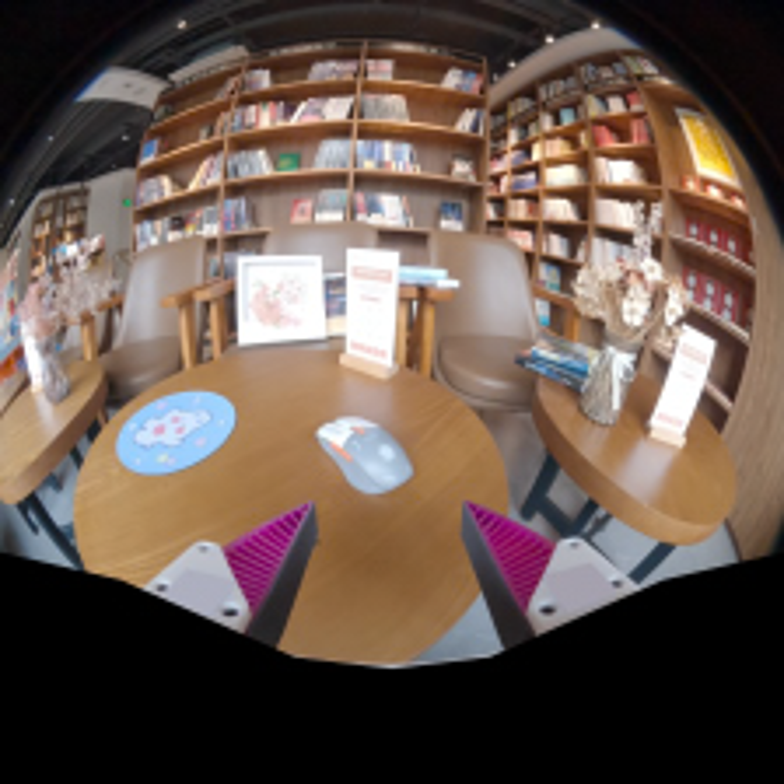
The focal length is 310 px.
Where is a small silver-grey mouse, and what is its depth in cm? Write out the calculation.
Location: (372, 460)
Edge pixels: (340, 471), (388, 435)
Size in pixels = √((388 − 340)² + (471 − 435)²) = 60 px
Actual size ≈ 6.4 cm
Distance = focal length × actual size / size in pixels = 310 × 6.4 / 60 = 33.1 cm
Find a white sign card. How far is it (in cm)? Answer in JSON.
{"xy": [372, 274], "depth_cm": 47.5}
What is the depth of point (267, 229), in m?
1.708
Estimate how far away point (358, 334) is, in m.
0.539
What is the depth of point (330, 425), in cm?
36.0
